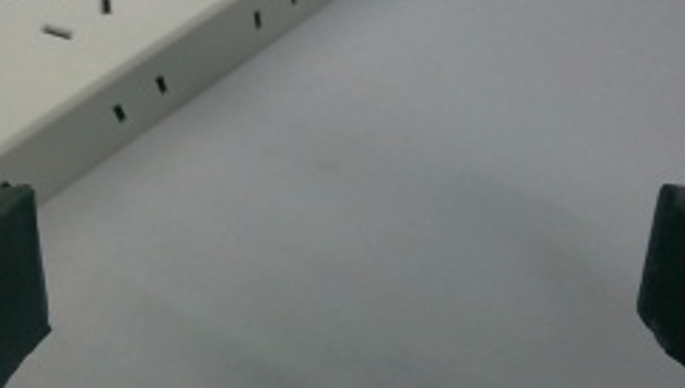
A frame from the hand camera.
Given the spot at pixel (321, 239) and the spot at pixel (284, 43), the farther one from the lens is the spot at pixel (284, 43).
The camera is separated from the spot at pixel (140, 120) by six inches.
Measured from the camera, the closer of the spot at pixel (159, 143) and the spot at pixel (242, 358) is the spot at pixel (242, 358).
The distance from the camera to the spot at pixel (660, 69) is seven inches.
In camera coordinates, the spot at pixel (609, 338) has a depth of five inches.
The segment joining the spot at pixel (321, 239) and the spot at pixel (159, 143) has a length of two inches.
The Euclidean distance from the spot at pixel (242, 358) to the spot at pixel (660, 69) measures five inches.
